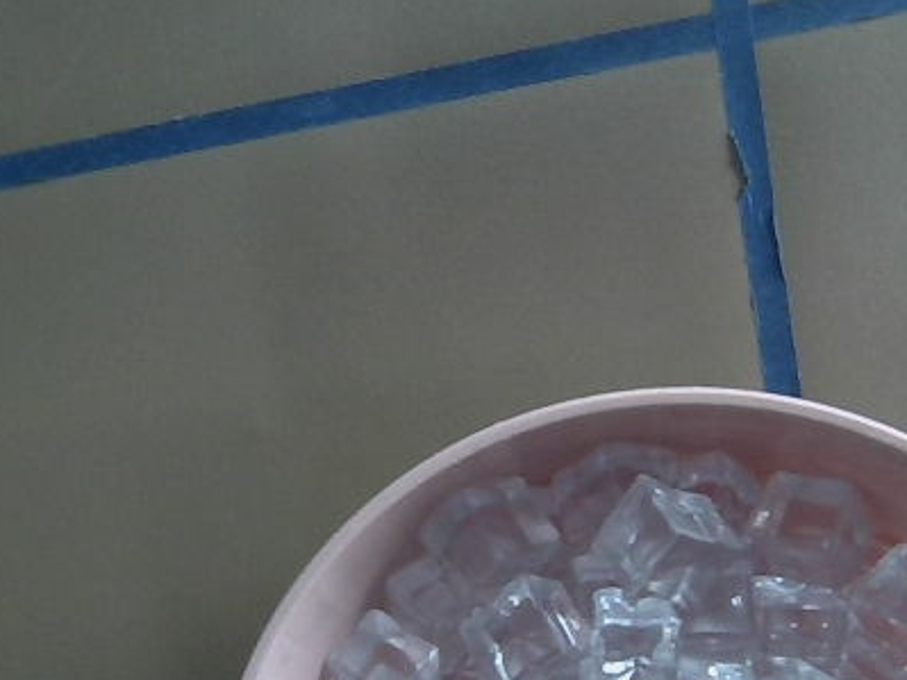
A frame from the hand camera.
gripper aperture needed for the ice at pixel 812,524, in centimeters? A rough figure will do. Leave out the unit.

3

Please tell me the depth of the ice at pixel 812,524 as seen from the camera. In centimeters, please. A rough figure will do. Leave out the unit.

25

